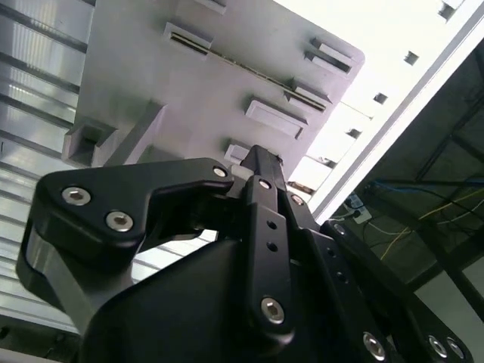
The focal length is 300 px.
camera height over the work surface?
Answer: It's 27.0 cm up.
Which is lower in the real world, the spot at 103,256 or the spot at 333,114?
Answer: The spot at 333,114 is lower.
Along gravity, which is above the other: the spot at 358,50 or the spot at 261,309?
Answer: The spot at 261,309 is higher.
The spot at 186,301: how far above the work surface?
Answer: Its height is 22.9 cm.
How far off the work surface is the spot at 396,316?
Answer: It's 21.8 cm up.
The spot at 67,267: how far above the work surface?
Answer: Its height is 22.3 cm.
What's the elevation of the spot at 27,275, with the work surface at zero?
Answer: Its height is 21.5 cm.
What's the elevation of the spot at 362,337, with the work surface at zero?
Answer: It's 23.5 cm up.
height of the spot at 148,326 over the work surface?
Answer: Its height is 23.7 cm.
